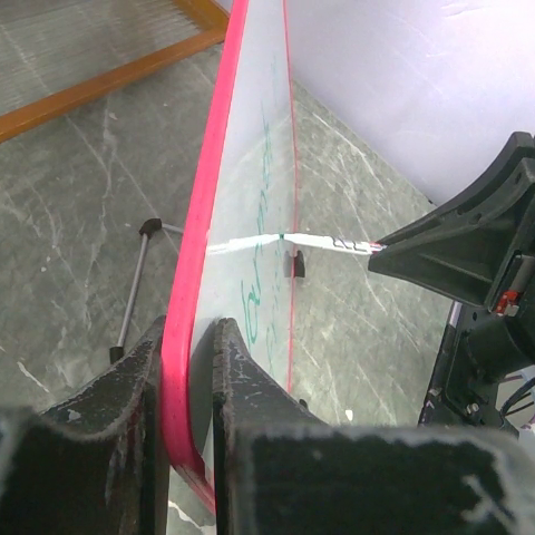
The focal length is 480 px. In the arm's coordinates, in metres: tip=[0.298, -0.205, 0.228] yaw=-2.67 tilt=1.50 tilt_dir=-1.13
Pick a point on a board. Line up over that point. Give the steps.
Board: at (232, 284)
Where the gripper would land: (196, 327)
Offset right in the image ≈ 0.010 m
Offset up in the image ≈ 0.014 m
Image right, in the arm's axes = (cos(yaw), sin(yaw)) = (cos(-2.67), sin(-2.67)) = (-0.891, -0.454)
Image up, in the arm's axes = (-sin(yaw), cos(yaw)) = (0.454, -0.891)
Move = offset right · image right + offset up · image up = 0.010 · (-0.891, -0.454) + 0.014 · (0.454, -0.891) = (-0.003, -0.017) m
Goal = tip + move = (0.298, -0.205) + (-0.003, -0.017) = (0.295, -0.222) m
Distance to move = √((-0.003)² + (-0.017)²) = 0.017 m
Already lined up (within 0.02 m)? 0.017 < 0.02, so yes
